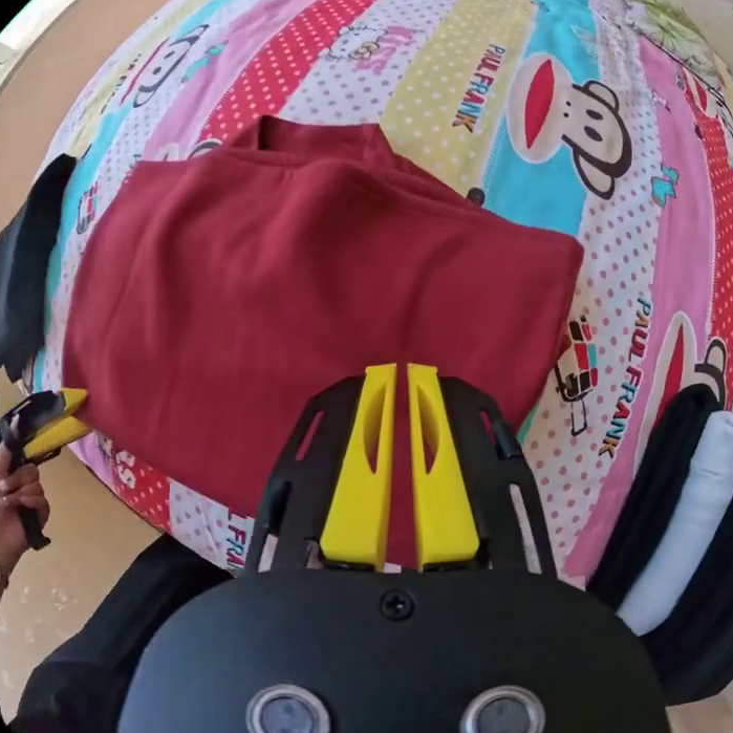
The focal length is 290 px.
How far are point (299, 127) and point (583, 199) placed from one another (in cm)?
26.8

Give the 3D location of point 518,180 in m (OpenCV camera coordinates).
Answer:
(0.131, -0.167, 0.209)

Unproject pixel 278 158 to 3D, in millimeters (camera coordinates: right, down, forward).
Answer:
(-72, -163, 196)

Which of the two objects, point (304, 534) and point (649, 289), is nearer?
point (304, 534)

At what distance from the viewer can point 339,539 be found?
60 millimetres

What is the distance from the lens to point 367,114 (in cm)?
21.5

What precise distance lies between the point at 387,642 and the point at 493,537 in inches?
1.34

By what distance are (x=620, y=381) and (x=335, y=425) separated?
0.874 feet

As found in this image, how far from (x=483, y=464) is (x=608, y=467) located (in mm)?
243

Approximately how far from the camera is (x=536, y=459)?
216 millimetres

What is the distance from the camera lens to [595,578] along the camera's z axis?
193mm

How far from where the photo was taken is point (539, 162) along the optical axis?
0.672 ft

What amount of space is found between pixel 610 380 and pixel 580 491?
0.349ft

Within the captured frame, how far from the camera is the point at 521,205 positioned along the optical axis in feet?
0.693

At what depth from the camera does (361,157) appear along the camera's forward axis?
209 millimetres

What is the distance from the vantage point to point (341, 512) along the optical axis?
0.066 meters

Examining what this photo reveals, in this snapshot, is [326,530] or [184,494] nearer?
[326,530]

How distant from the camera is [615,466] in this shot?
0.205m

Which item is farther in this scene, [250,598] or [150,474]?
[150,474]

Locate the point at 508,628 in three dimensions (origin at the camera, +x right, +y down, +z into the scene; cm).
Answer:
(2.4, 4.7, 3.5)

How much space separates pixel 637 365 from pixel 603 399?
0.052 metres
